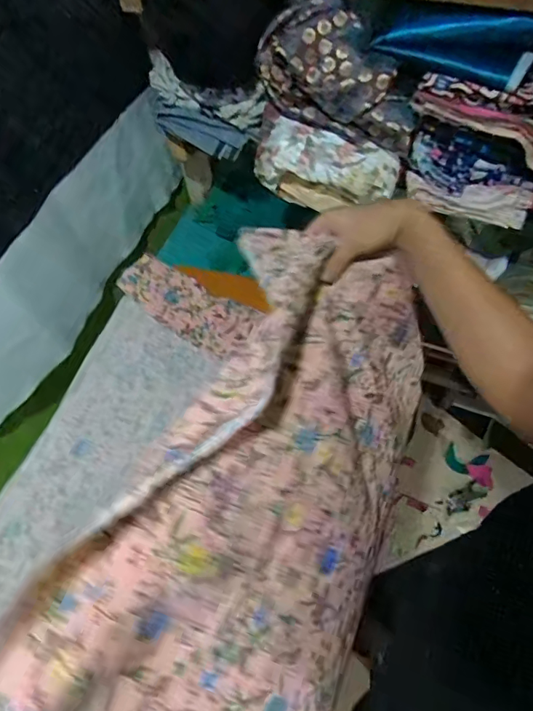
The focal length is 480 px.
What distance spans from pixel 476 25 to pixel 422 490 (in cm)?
109.3

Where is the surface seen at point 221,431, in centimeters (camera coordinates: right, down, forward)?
(-3.5, 5.8, 36.9)

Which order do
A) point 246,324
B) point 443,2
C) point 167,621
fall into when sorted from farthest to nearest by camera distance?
1. point 246,324
2. point 443,2
3. point 167,621

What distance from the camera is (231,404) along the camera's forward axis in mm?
376

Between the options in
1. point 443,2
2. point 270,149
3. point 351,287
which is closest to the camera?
point 351,287

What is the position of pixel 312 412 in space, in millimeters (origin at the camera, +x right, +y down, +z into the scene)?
(42, 52, 439)

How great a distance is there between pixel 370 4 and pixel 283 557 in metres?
0.634

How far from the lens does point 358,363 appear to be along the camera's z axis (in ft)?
1.676

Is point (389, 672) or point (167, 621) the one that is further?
point (389, 672)

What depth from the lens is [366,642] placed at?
74.0cm

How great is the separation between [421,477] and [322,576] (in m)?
0.992

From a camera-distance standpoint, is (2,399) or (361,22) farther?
(2,399)

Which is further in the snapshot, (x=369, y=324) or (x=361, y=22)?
(x=361, y=22)

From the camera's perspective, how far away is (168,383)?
0.735m

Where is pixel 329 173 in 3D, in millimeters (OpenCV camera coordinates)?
(88, -257, 680)

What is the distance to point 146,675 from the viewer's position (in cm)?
34.7

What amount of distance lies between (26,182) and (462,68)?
61.6 centimetres

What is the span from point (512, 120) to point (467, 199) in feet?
0.362

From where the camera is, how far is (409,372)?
598 millimetres

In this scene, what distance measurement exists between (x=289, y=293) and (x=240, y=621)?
272 millimetres

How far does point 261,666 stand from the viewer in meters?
0.398

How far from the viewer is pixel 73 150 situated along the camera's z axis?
2.577 feet

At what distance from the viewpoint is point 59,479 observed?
0.663m
